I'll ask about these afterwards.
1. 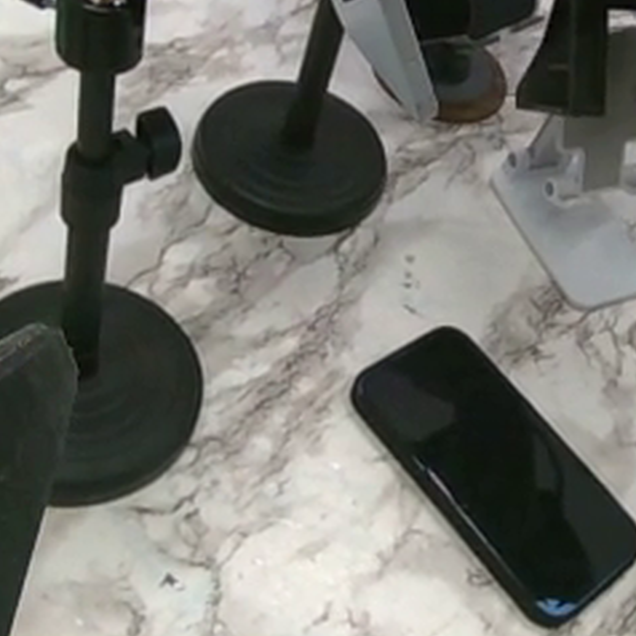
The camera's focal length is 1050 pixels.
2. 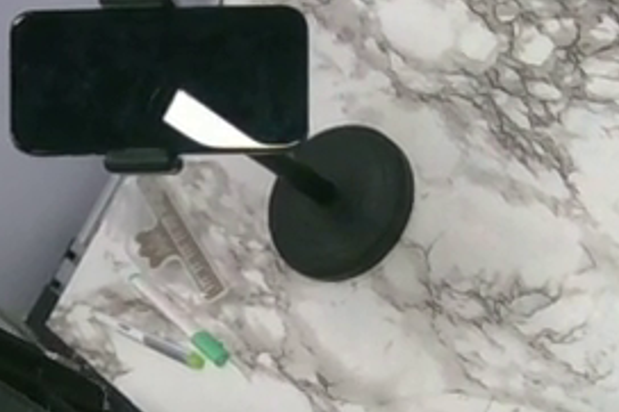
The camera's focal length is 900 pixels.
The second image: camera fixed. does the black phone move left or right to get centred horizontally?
Right
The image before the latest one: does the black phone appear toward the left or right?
Right
